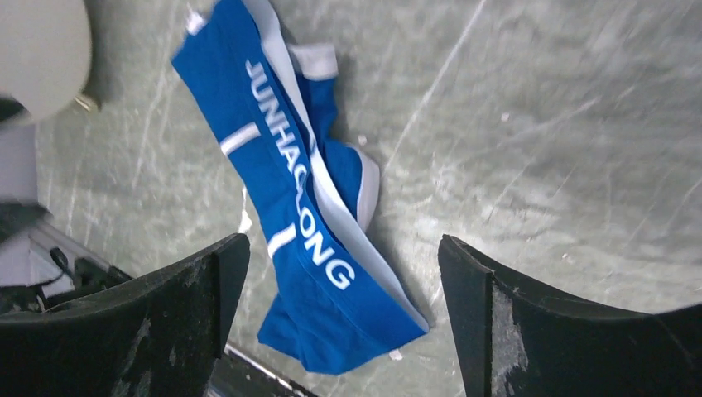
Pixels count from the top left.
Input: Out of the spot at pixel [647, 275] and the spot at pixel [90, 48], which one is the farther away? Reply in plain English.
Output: The spot at pixel [90, 48] is the farther one.
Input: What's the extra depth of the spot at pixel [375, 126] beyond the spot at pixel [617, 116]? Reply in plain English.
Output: I'd say 7 centimeters.
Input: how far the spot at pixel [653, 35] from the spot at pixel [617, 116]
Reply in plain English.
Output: Looks like 4 centimeters.
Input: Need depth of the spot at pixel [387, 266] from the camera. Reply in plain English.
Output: I'd say 25 centimeters.
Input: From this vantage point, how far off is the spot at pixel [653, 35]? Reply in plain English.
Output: It's about 17 centimeters away.
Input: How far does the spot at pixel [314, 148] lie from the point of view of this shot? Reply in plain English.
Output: Close to 25 centimeters.
